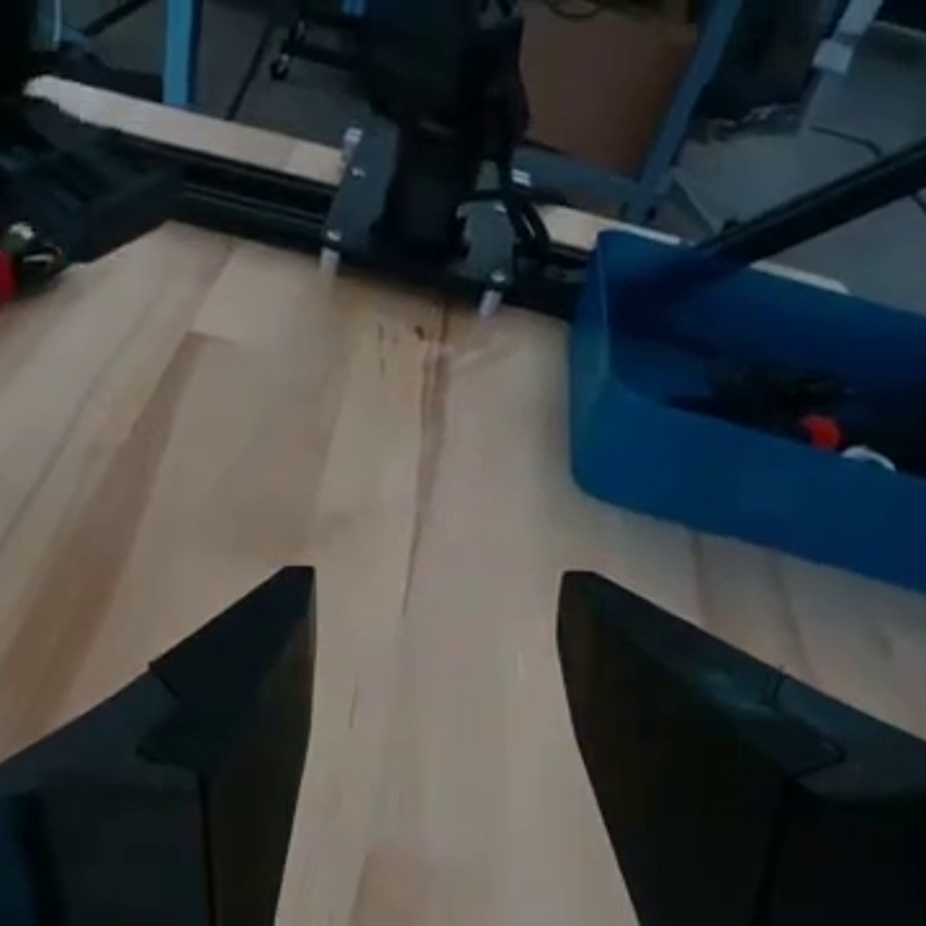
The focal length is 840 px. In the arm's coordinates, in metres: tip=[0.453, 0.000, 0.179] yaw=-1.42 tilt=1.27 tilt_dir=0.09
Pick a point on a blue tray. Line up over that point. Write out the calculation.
Blue tray: pixel (780, 490)
Going straight down, the gripper lands: below the image
Offset right in the image ≈ 0.212 m
Offset up in the image ≈ 0.233 m
Image right, in the arm's axes = (cos(yaw), sin(yaw)) = (cos(-1.42), sin(-1.42)) = (0.150, -0.989)
Image up, in the arm's axes = (-sin(yaw), cos(yaw)) = (0.989, 0.150)
Move = offset right * image right + offset up * image up = 0.212 * (0.150, -0.989) + 0.233 * (0.989, 0.150) = (0.262, -0.175) m
New position = tip + move = (0.453, 0.000) + (0.262, -0.175) = (0.715, -0.175) m
Length of the move = sqrt(0.262^2 + (-0.175)^2) = 0.315 m
Lined up already (within 0.02 m)? 0.315 >= 0.02, so no
